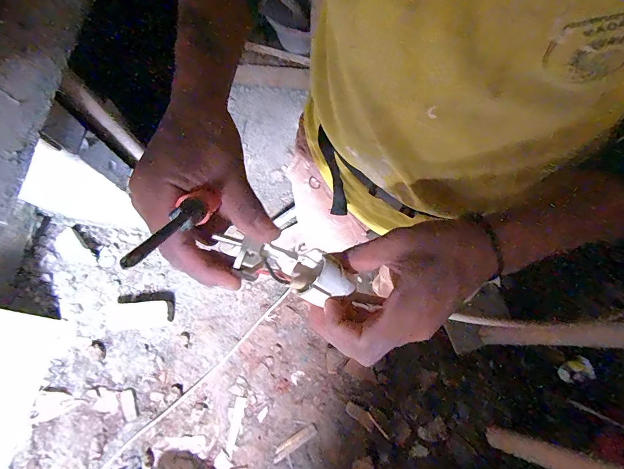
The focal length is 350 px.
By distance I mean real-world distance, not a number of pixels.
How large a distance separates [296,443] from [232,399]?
0.223 m

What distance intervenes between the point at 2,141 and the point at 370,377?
1.016 metres

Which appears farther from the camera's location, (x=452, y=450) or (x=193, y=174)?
(x=452, y=450)

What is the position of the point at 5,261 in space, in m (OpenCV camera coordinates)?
(-0.912, 0.080, 1.041)

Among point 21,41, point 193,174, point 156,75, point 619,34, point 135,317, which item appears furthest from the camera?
point 135,317

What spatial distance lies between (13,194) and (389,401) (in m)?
1.028

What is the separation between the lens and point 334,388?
3.464ft

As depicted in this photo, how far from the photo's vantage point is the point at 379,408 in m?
1.037

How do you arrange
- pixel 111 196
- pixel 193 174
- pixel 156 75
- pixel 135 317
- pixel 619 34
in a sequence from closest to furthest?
pixel 619 34 < pixel 193 174 < pixel 156 75 < pixel 111 196 < pixel 135 317

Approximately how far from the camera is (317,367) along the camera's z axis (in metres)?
1.064

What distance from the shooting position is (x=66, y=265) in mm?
1176

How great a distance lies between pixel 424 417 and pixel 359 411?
18.6 centimetres

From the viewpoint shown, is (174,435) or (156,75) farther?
(174,435)

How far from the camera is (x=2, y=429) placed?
0.968m

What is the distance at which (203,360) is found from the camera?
1.086 metres

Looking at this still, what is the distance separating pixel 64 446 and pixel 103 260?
546 mm

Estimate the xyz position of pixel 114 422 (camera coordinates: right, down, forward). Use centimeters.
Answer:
(-56.7, 53.7, 100.4)

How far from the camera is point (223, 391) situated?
1055mm

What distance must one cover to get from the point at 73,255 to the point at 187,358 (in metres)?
0.539

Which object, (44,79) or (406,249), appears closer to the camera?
(406,249)

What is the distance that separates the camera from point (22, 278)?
3.529 ft

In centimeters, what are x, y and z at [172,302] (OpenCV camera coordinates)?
(-45.0, 22.0, 113.0)

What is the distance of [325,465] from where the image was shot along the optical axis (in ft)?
3.242
